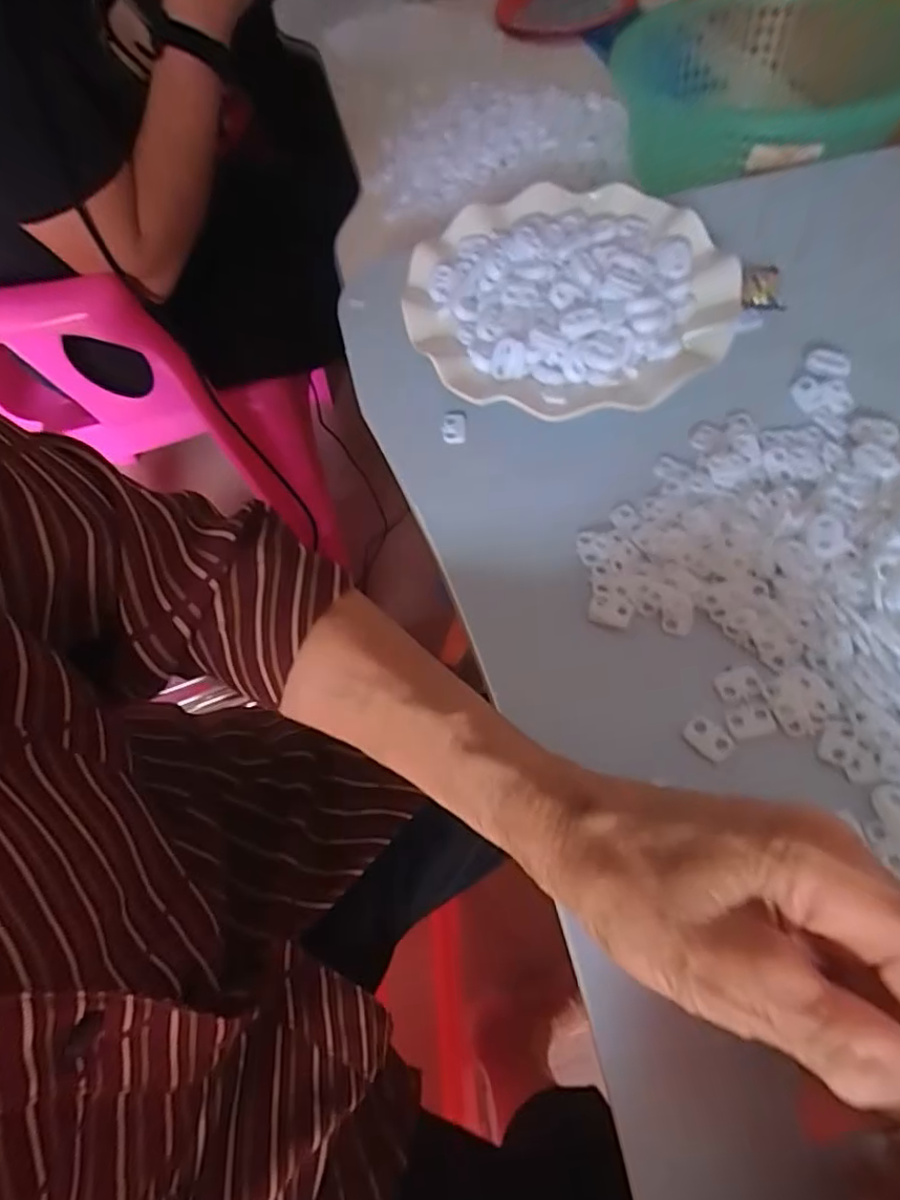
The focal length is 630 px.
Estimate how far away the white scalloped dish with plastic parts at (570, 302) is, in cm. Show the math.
Edges: (400, 302), (740, 302)
Actual size ≈ 19.1 cm
Size in the image = 740 − 400 = 340 px
Distance = focal length × actual size / size in the image = 630 × 19.1 / 340 = 35.4 cm
